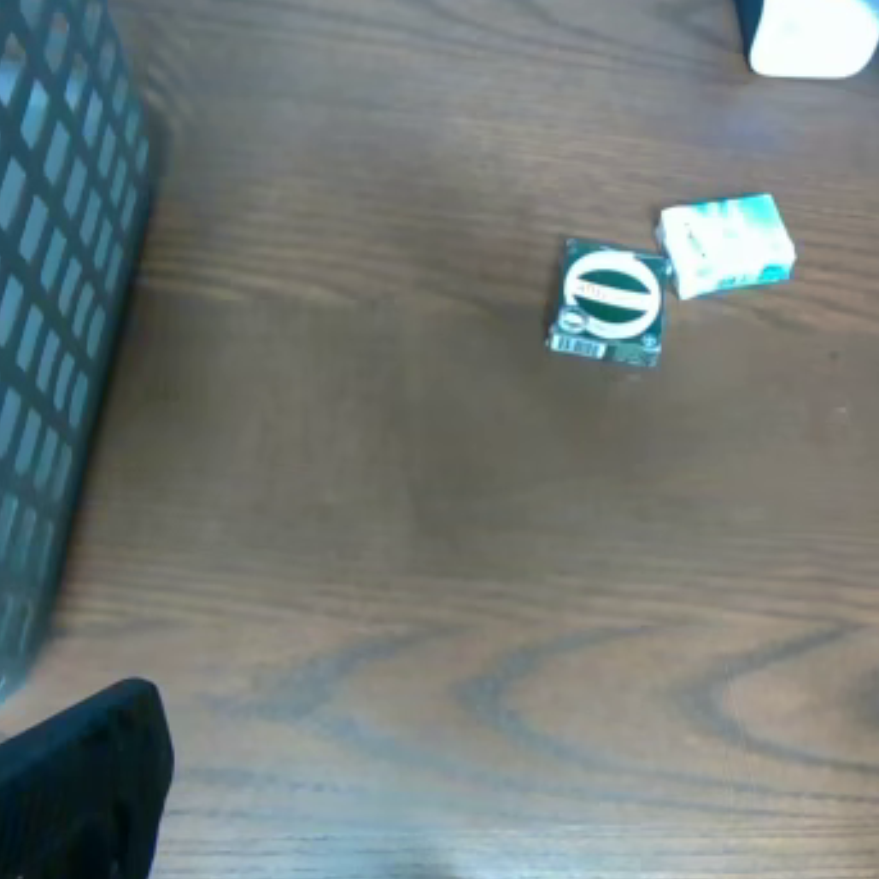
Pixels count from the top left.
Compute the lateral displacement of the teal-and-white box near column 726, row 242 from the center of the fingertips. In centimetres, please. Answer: 9.4 centimetres to the right.
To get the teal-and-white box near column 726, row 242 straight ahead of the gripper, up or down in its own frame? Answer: Down.
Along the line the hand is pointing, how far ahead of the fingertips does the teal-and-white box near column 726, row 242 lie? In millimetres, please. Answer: About 422 millimetres.
